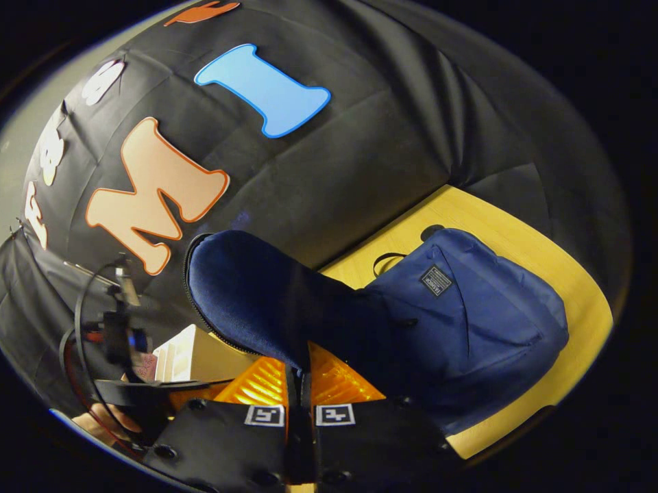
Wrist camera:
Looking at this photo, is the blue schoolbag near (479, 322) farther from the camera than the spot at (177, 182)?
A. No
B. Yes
A.
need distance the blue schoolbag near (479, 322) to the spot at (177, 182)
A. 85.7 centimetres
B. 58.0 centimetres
B.
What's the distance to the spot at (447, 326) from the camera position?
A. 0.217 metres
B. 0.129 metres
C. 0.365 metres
A.
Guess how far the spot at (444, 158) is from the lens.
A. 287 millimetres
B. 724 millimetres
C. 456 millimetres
C.
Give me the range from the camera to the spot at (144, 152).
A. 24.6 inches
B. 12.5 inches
B.
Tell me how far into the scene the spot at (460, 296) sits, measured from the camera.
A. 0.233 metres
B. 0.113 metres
A.
